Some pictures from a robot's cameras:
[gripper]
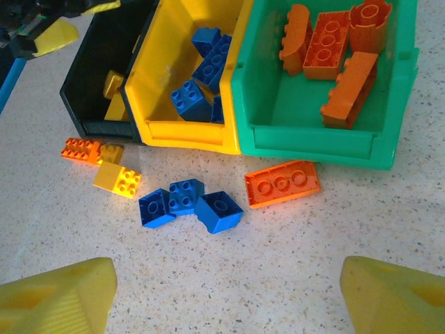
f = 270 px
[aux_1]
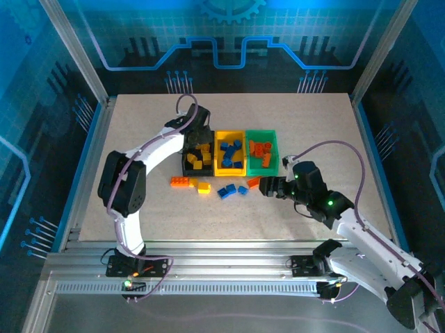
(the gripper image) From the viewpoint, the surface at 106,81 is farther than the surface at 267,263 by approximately 0.138 m.
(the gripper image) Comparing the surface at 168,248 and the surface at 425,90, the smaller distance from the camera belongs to the surface at 425,90.
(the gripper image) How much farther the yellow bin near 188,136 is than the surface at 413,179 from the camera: 0.062 m.
